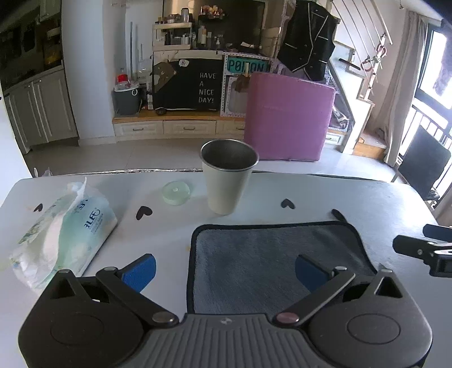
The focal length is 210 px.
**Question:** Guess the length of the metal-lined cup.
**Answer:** Approx. 10.6 cm.

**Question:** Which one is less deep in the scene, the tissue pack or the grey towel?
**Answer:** The tissue pack.

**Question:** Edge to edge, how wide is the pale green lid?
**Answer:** Approx. 5.1 cm.

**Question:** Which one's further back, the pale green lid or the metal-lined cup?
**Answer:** The pale green lid.

